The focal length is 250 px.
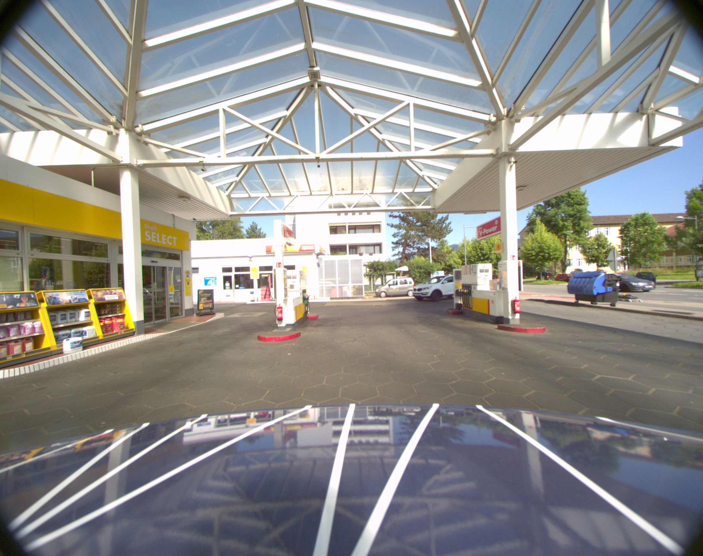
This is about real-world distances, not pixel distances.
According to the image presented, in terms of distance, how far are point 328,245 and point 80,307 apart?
25966 mm

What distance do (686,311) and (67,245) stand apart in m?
21.4

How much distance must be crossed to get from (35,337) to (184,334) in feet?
11.8

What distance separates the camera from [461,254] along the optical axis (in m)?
55.6

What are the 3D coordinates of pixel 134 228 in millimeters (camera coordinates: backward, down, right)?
(-7142, -1519, -6307)

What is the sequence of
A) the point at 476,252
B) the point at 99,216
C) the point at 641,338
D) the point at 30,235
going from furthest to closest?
the point at 476,252 → the point at 99,216 → the point at 641,338 → the point at 30,235

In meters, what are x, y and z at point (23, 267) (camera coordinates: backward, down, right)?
(-5.43, -0.30, -7.25)

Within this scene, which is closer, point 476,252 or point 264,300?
point 264,300

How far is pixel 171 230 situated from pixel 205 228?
42.4 meters

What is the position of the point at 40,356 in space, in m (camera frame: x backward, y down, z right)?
(-5.10, 1.55, -6.45)

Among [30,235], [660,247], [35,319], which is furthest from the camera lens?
[660,247]

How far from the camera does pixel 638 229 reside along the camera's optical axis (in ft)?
159

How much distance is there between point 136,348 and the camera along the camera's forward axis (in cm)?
669

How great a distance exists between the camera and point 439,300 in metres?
15.7

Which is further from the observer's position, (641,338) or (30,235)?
(641,338)

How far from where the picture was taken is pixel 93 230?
6.65 metres

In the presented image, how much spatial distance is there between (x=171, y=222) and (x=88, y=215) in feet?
10.4

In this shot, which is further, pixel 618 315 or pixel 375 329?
pixel 618 315

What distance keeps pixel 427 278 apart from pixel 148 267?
21123 millimetres

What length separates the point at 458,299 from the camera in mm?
10614

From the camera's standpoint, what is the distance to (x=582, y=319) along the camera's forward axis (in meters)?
8.66

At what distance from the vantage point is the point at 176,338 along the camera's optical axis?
790cm

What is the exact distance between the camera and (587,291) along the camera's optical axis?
10.4 metres
